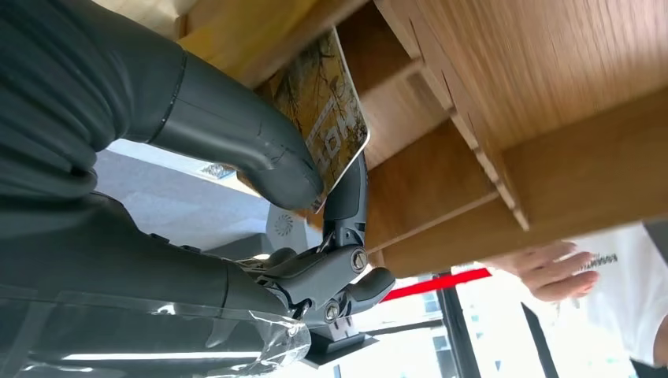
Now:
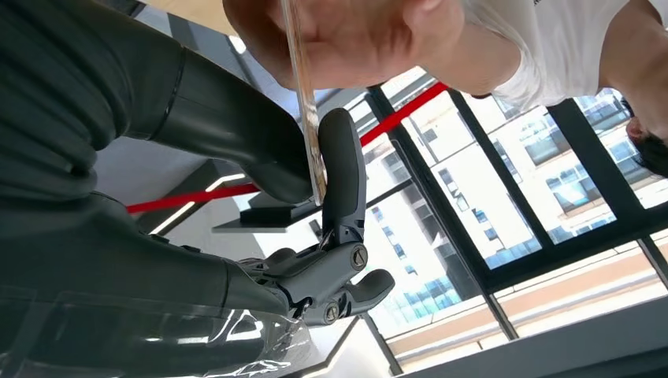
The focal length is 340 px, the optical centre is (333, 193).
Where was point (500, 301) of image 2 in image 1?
out of view
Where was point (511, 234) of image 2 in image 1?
out of view
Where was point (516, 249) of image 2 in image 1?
out of view
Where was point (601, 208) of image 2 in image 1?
out of view
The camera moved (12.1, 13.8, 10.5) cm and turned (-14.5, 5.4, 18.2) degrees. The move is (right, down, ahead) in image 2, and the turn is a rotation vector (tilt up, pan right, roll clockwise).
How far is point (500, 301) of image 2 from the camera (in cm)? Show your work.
Match in image 1: out of view, so can't triangulate
Depth by eye: about 290.0 cm
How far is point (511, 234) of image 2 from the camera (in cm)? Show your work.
Match in image 1: out of view, so can't triangulate
Depth by eye: about 285.0 cm
